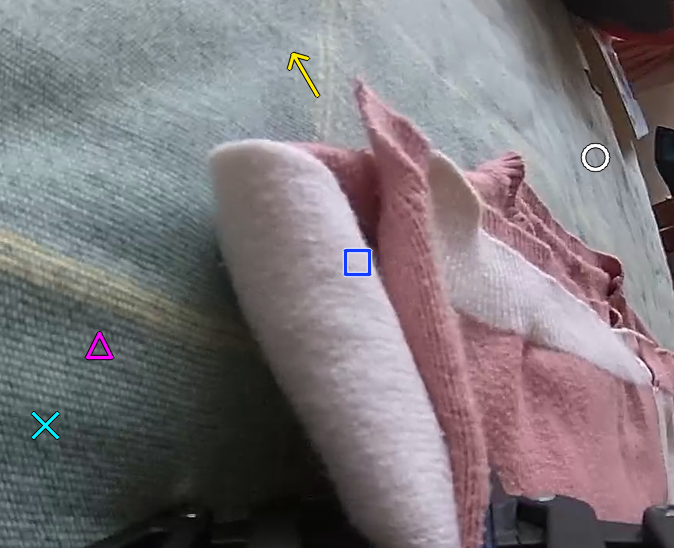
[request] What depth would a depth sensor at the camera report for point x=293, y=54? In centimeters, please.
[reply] Roughly 16.7 centimeters.
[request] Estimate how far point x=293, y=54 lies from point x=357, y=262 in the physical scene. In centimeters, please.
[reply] Roughly 8.8 centimeters.
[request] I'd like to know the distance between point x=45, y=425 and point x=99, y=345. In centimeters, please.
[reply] Roughly 1.7 centimeters.
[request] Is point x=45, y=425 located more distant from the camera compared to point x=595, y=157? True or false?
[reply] False.
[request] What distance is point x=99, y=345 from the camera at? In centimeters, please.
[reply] Roughly 9.2 centimeters.
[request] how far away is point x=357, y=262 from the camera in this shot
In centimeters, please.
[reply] Roughly 10.8 centimeters.
